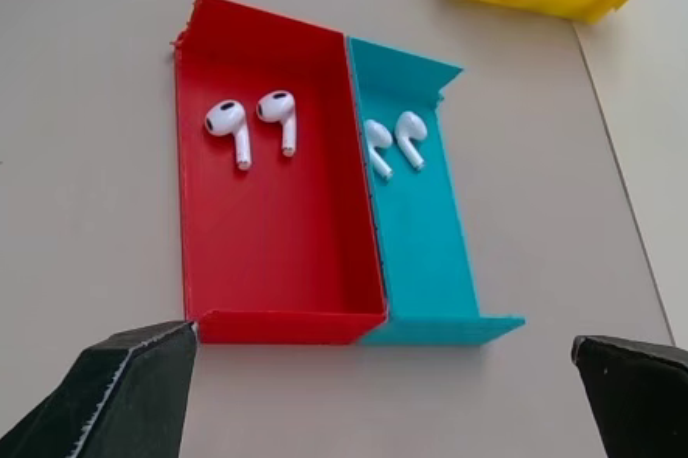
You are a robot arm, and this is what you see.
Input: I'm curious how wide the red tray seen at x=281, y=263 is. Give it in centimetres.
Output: 7.9
